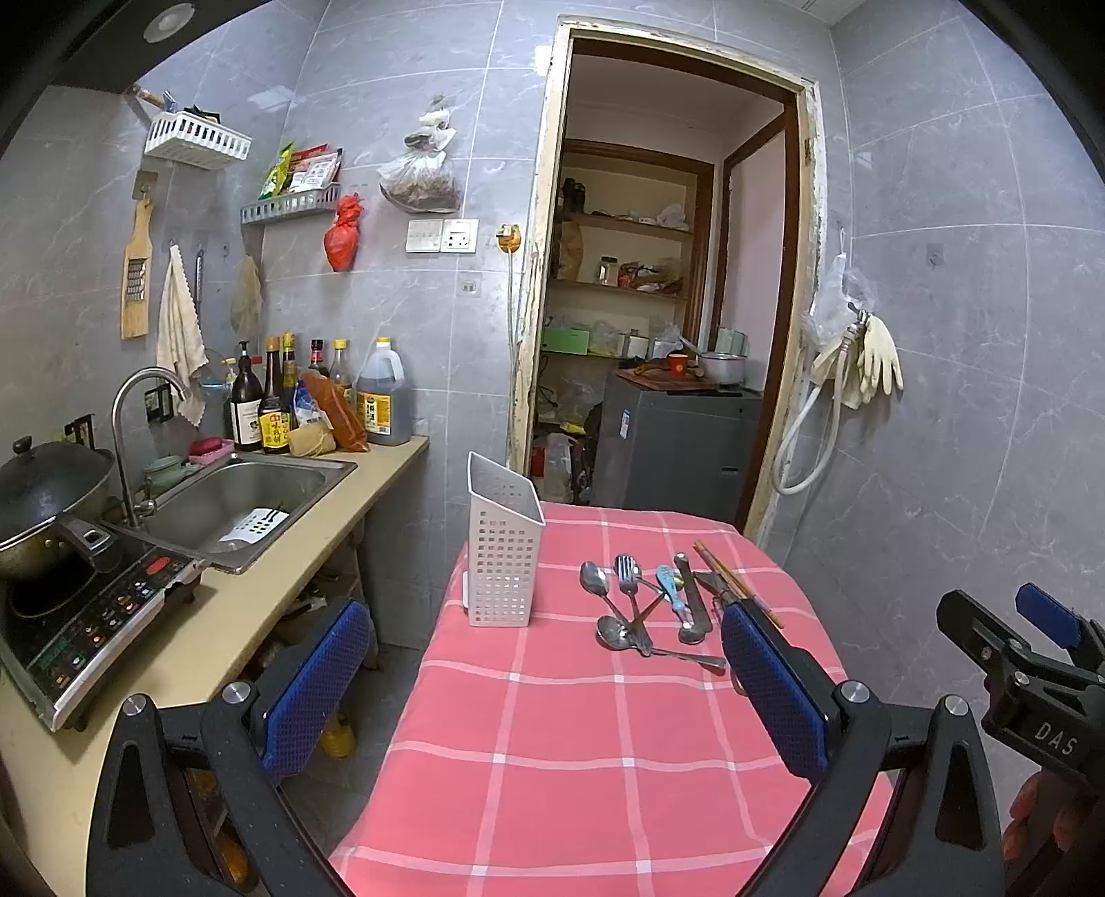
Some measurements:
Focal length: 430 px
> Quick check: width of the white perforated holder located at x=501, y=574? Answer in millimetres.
70 millimetres.
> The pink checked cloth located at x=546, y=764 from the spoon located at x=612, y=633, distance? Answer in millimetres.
191 millimetres.
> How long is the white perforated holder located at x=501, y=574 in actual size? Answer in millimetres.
185 millimetres.
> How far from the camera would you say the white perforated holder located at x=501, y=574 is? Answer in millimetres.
433 millimetres.
